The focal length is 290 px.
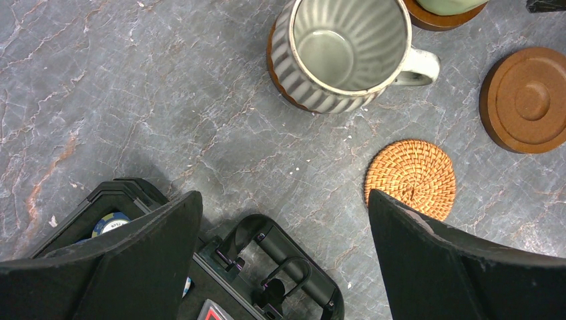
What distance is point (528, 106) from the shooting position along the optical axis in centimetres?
30.0

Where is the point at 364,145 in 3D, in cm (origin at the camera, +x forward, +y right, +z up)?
(28.9, 7.7, 1.6)

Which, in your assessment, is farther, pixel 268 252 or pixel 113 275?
pixel 268 252

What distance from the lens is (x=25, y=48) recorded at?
0.25 metres

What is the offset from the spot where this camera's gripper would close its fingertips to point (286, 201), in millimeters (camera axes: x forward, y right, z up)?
(134, 1, -21)

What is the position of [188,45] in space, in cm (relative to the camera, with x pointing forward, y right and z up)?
(26.6, -9.2, 10.7)

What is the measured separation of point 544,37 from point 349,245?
0.991 ft

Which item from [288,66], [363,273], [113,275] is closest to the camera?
[113,275]

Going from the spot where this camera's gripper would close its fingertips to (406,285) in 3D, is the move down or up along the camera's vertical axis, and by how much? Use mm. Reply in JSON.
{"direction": "down", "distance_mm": 26}

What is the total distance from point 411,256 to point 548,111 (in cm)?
31.8

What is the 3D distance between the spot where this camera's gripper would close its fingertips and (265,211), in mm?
138

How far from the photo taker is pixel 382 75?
221mm

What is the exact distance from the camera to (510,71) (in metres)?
0.29

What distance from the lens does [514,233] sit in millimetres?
312

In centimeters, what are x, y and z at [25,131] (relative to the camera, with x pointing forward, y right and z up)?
(25.5, -23.4, 2.6)

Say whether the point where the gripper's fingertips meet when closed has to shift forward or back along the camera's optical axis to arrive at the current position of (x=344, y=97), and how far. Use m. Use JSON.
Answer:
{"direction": "forward", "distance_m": 0.052}

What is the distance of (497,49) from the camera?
0.979 feet

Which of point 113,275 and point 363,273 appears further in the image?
point 363,273

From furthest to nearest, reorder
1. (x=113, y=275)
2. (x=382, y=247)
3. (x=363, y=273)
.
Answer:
(x=363, y=273), (x=382, y=247), (x=113, y=275)

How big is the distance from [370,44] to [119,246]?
0.24 meters

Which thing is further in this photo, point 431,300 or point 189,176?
point 189,176

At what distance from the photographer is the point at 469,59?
0.971 ft

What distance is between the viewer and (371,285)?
29.8 centimetres

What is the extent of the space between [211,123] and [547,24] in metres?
0.36

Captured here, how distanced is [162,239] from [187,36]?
223 mm

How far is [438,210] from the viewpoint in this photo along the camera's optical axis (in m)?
0.29
